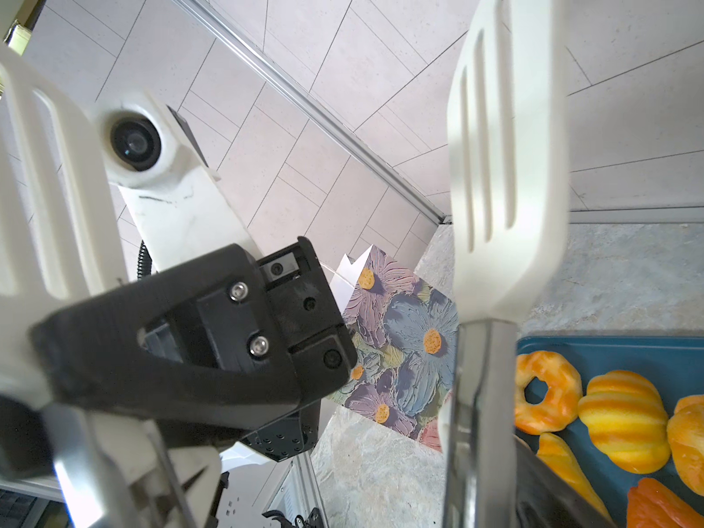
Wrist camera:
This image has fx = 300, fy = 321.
Would the dark teal tray located at <685, 365> remain out ahead of the end effector after it moves 30cm forward? Reply YES or NO.
NO
Which way to the dark teal tray located at <685, 365> from the tool tip, left or right?
right
